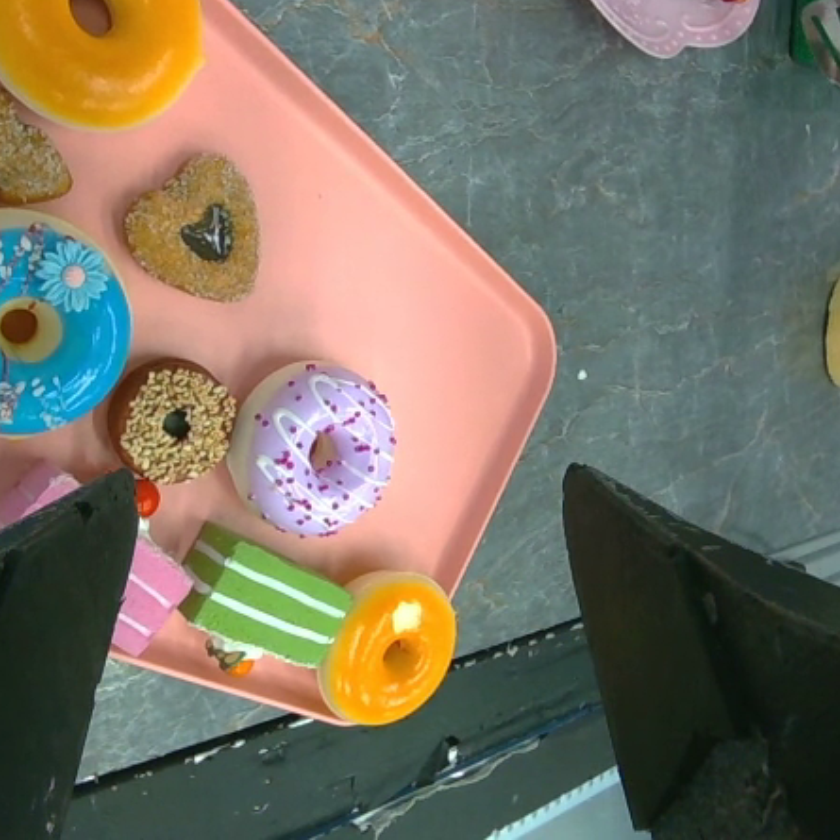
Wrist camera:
how wide the big toy donut at [314, 442] is in inches? About 2.6 inches across.
Measure the straight-line distance from the big toy donut at [314, 442] to the plastic tray at [372, 284]. [inches] My estimate is 2.9 inches.
Let me know the depth of the blue-glazed toy donut at [8, 306]. [inches] I'd estimate 8.7 inches.
